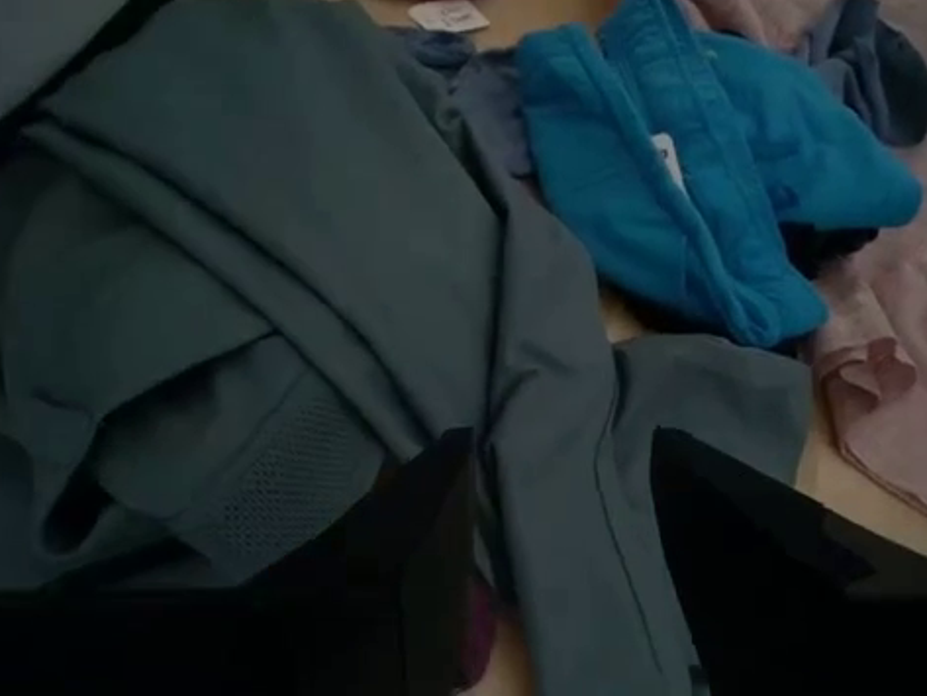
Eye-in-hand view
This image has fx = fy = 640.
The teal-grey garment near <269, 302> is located 0.109 meters from the end effector's fingertips.
